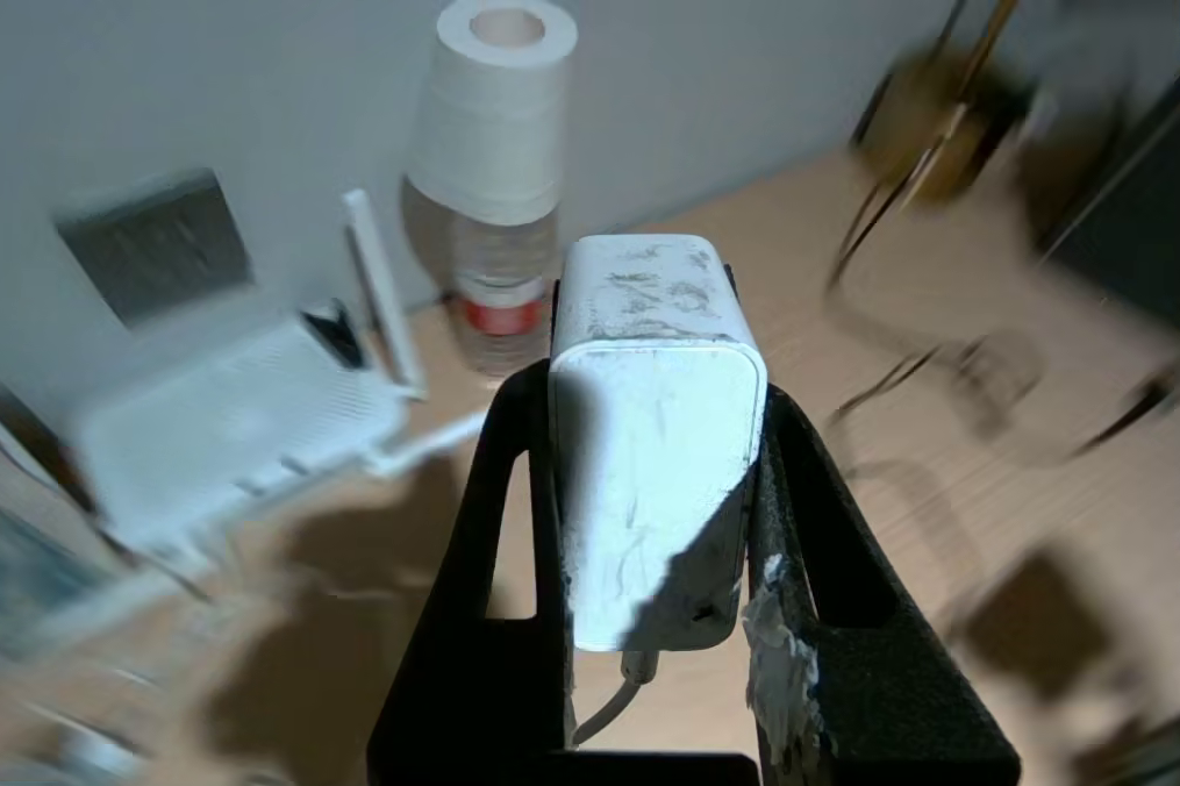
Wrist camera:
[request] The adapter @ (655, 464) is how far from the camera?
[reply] 4.3in
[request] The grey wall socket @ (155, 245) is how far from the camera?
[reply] 18.3in
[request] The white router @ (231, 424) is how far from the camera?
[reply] 21.4in
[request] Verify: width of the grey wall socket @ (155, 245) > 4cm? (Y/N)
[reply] Y
